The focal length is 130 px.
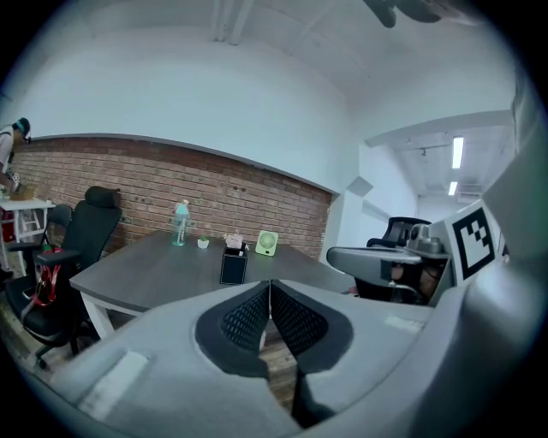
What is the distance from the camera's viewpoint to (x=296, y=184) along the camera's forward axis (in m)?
1.32

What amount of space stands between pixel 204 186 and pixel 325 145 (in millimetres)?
1319

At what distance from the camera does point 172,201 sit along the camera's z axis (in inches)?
34.41

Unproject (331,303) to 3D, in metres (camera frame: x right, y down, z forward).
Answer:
(0.036, 0.054, 0.068)

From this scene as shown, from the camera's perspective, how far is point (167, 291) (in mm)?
303

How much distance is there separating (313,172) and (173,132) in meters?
1.27

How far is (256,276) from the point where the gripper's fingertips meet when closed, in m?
0.51

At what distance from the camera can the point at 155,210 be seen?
32.21 inches

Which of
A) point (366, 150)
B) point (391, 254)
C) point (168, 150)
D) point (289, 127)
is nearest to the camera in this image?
point (391, 254)

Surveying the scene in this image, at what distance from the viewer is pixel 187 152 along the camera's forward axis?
0.88 m

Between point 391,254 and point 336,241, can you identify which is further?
point 336,241

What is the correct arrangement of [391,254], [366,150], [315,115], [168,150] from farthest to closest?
[366,150], [315,115], [168,150], [391,254]

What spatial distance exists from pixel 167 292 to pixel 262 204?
0.99 m

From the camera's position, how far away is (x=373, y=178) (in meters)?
1.39

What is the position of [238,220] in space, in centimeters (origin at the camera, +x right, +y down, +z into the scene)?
(-31.1, 2.4, 111.2)

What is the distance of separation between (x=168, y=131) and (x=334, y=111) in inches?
73.54

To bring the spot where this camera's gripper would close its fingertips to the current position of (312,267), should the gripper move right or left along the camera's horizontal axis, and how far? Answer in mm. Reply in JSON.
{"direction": "right", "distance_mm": 243}

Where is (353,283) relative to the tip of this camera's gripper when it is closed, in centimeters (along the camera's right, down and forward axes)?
(43.7, 31.9, 50.3)

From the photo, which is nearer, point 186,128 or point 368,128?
point 186,128

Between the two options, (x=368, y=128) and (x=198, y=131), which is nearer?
(x=198, y=131)

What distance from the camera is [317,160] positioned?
124.2cm

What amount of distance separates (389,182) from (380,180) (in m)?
0.49

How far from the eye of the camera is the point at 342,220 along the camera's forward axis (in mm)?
1388

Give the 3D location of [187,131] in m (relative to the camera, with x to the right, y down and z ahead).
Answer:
(-0.636, -0.641, 0.748)

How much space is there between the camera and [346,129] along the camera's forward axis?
4.696 ft

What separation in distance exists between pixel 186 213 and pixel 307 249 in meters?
1.26

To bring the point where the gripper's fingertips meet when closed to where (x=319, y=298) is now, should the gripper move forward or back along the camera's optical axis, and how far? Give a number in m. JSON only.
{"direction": "back", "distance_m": 0.033}
